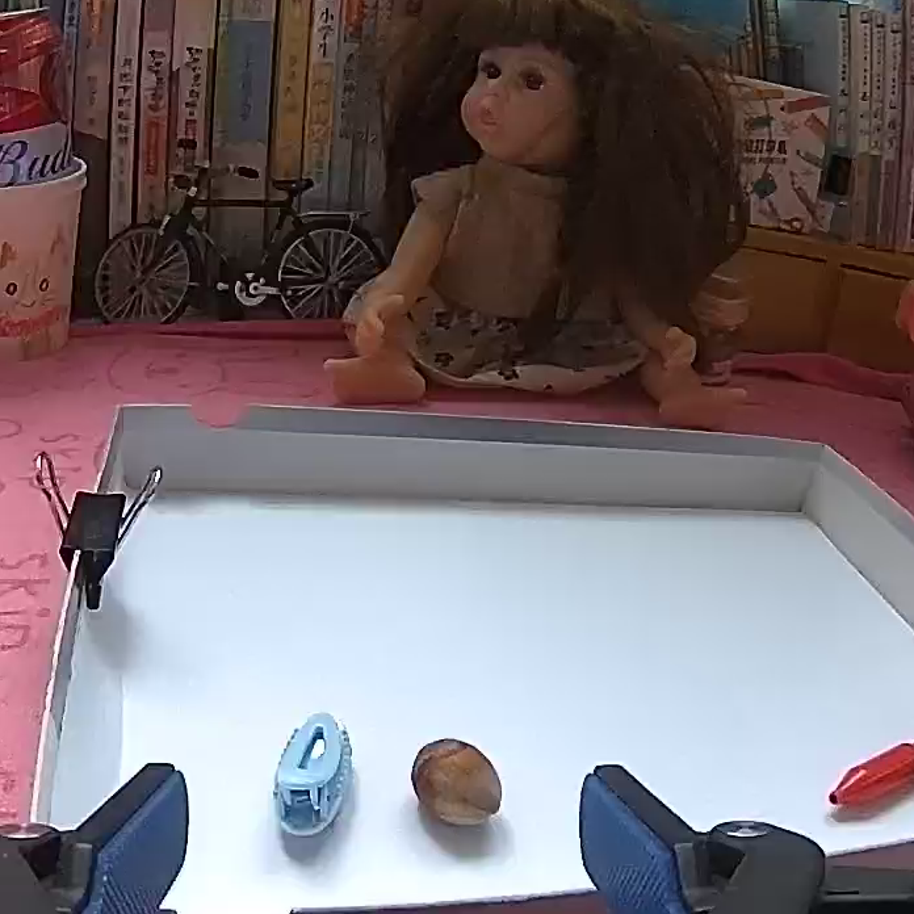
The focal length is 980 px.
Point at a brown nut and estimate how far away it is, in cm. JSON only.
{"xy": [451, 776], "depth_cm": 22.4}
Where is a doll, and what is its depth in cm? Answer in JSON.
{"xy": [553, 130], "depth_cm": 44.7}
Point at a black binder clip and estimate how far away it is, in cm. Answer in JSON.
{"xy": [101, 516], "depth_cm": 27.2}
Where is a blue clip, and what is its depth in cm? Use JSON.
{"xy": [313, 776], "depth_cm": 22.1}
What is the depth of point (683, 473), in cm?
39.5
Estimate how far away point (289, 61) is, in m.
0.53
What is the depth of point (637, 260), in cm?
46.8
